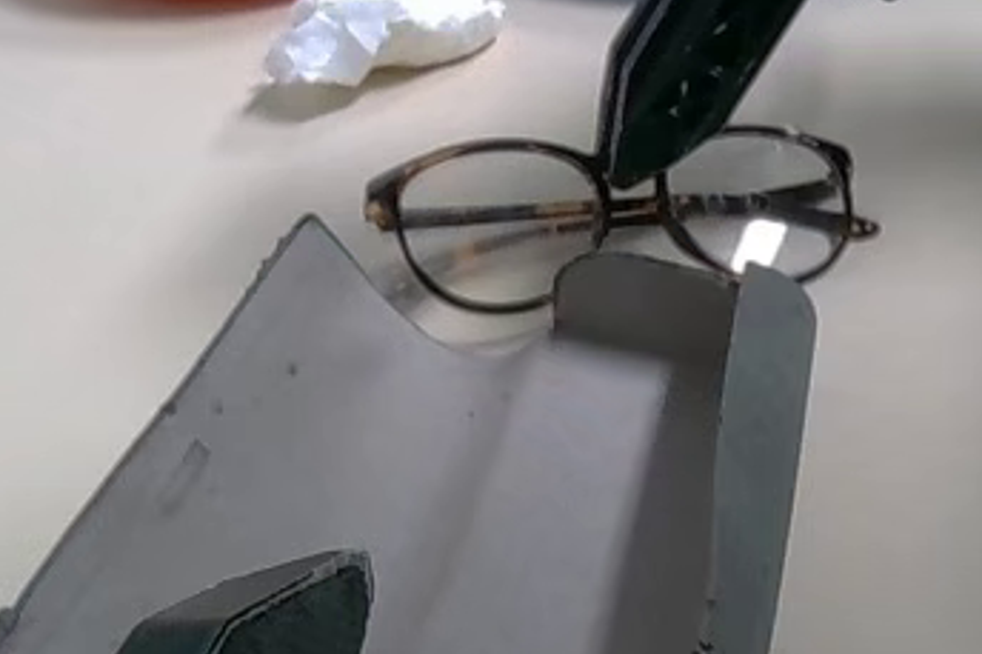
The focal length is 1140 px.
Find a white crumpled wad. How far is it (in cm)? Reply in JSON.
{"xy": [386, 18], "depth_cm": 36.9}
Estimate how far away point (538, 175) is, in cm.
33.3
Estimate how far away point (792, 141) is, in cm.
33.9
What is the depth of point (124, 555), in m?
0.194
